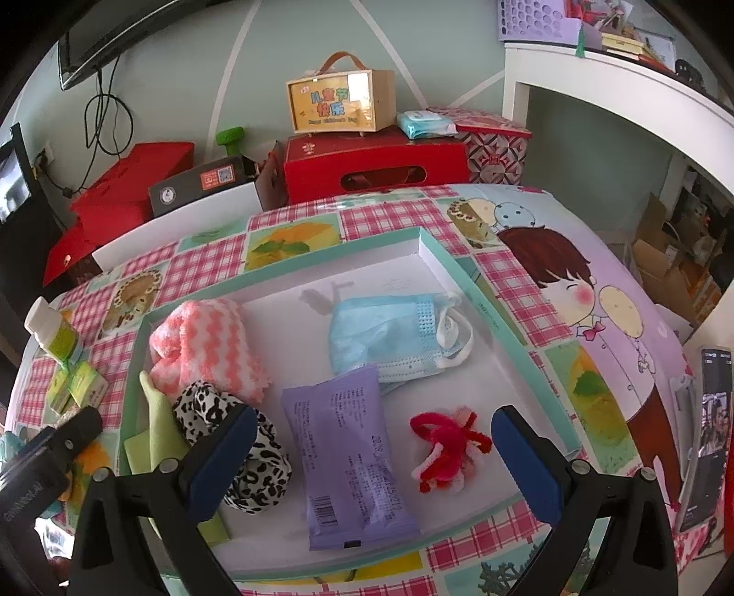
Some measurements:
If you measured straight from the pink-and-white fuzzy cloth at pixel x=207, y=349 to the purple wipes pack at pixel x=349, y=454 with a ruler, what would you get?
~10.5 centimetres
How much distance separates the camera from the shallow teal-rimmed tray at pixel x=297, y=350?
~21.0 centimetres
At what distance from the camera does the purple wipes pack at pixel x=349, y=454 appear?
~14.2 centimetres
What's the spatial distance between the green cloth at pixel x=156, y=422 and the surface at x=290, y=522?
~10.0 centimetres
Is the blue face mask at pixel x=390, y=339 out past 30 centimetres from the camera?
No
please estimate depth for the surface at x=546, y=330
~20.4 centimetres
